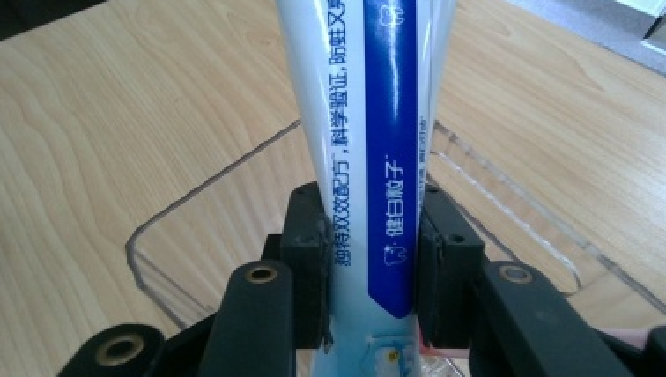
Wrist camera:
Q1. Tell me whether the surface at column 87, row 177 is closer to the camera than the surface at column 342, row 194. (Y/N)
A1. N

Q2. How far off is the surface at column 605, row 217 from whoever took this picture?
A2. 22.0 cm

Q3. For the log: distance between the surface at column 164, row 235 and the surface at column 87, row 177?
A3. 7.8 cm

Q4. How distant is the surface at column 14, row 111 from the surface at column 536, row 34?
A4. 42.0 cm

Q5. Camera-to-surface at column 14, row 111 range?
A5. 29.1 cm

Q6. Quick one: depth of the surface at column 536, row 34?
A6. 31.7 cm

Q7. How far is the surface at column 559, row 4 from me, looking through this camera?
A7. 136.3 cm

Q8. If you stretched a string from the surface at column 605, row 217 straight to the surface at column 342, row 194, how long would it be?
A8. 20.9 cm

